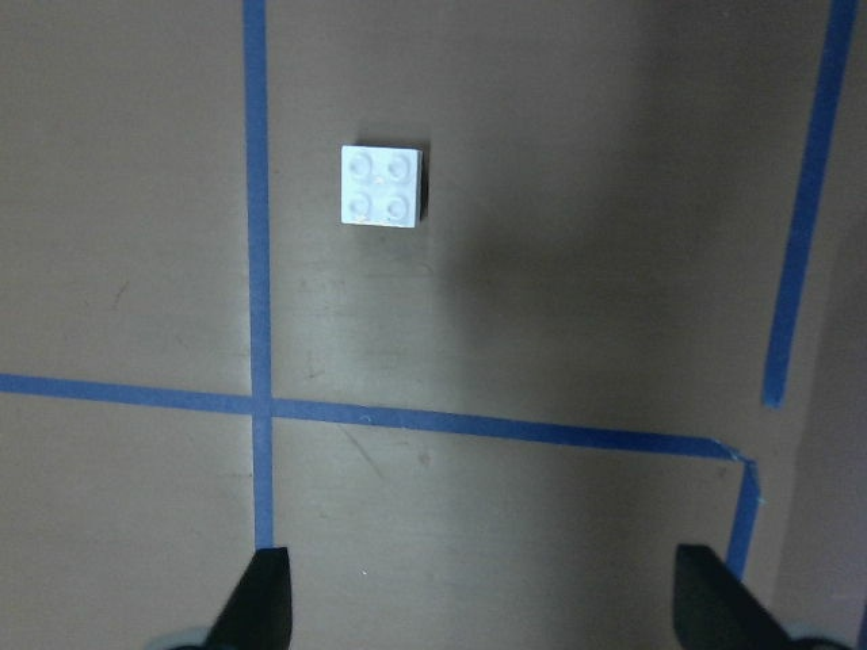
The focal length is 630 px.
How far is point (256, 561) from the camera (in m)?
0.136
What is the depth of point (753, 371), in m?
0.289
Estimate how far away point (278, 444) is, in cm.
32.4
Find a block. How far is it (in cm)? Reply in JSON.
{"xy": [382, 187], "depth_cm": 26.5}
